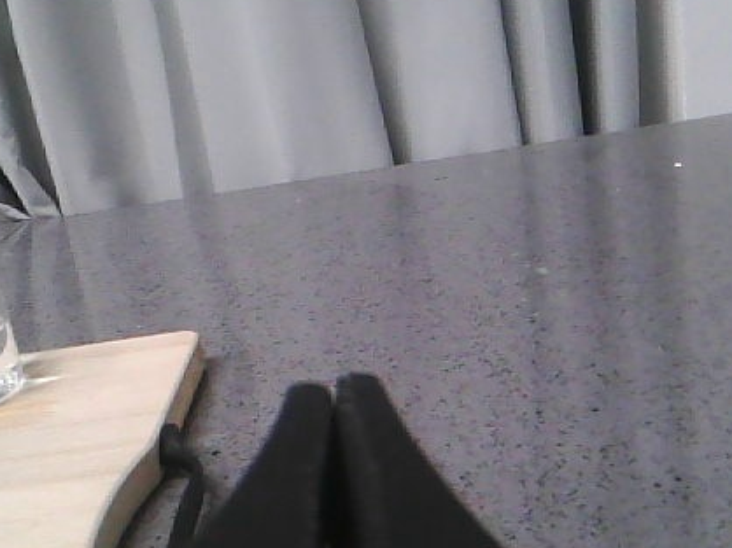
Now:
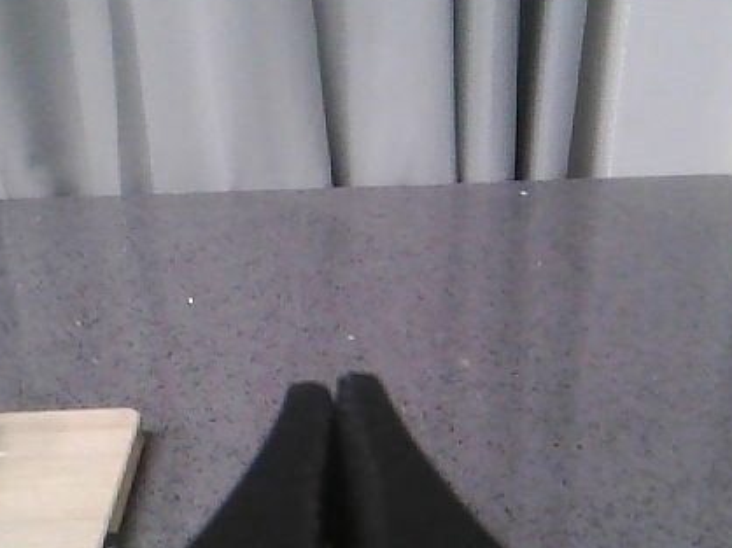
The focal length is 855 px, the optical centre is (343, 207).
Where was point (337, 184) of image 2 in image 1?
[398, 163]
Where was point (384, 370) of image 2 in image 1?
[455, 285]
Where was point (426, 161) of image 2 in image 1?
[487, 127]
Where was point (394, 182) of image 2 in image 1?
[457, 154]
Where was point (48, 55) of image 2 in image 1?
[101, 66]
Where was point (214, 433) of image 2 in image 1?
[279, 352]
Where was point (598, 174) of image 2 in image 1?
[672, 118]
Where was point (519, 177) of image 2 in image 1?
[588, 132]
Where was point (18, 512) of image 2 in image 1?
[73, 416]
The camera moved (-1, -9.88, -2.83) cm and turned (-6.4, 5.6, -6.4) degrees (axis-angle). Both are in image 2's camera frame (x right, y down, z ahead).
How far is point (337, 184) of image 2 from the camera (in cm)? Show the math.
In image 1: (398, 163)
Lens distortion: small
With the camera's turn undone = (398, 163) rotated by (6.4, -5.6, 6.4) degrees = (325, 68)
Disparity in y = 68 - 184 = -116 px
Pixels from centre = 68 - 207 = -139 px
Depth = (focal length * move down - pixels from centre * move ahead) / disparity = (855 * (-9.88) - (-139) * (-2.83)) / (-116) = (-8447.4 - 393.37) / (-116) = -8840.77 / (-116) = 76.2 cm
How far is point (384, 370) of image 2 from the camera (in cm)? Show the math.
In image 1: (455, 285)
Lens distortion: small
With the camera's turn undone = (455, 285) rotated by (6.4, -5.6, 6.4) degrees = (367, 196)
Disparity in y = 196 - 370 = -174 px
Pixels from centre = 196 - 207 = -11 px
Depth = (focal length * move down - pixels from centre * move ahead) / disparity = (855 * (-9.88) - (-11) * (-2.83)) / (-174) = (-8447.4 - 31.13) / (-174) = -8478.53 / (-174) = 48.7 cm
